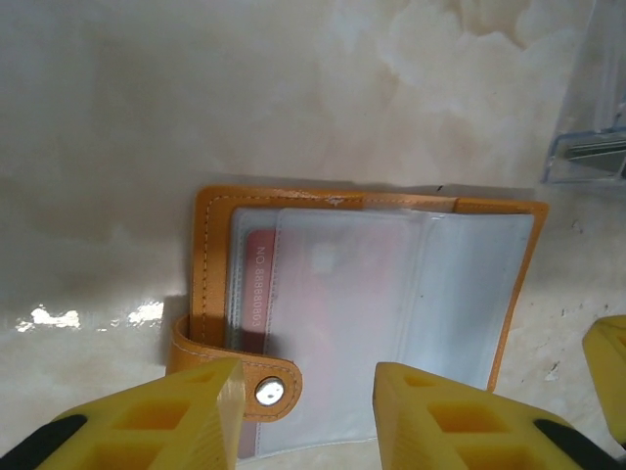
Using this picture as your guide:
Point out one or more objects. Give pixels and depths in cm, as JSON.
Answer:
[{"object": "snap strap", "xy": [266, 393], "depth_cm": 12.0}, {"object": "pale pinkish credit card", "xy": [256, 295], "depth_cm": 12.4}, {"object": "card holder", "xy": [210, 275], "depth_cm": 11.8}]

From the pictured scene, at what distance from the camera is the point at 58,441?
57mm

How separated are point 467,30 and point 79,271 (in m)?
0.153

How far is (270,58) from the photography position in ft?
0.370

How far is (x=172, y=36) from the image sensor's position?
3.95 inches

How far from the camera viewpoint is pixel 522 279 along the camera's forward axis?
18.6 cm

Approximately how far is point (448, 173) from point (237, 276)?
9.5cm

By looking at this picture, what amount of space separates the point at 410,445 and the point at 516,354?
0.183 m

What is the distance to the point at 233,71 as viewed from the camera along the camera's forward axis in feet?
0.359

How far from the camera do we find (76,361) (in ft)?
0.368

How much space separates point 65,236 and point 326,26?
0.097 meters

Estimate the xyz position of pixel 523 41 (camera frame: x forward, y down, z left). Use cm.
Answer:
(15.4, -8.0, -8.8)

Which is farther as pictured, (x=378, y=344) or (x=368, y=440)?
(x=368, y=440)

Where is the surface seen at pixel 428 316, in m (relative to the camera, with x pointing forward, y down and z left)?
(0.158, 0.032, -0.050)

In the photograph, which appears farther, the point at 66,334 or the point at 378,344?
the point at 378,344

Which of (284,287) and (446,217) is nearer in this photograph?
(284,287)

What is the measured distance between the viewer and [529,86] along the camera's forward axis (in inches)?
6.39

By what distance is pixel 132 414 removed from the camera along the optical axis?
68 millimetres
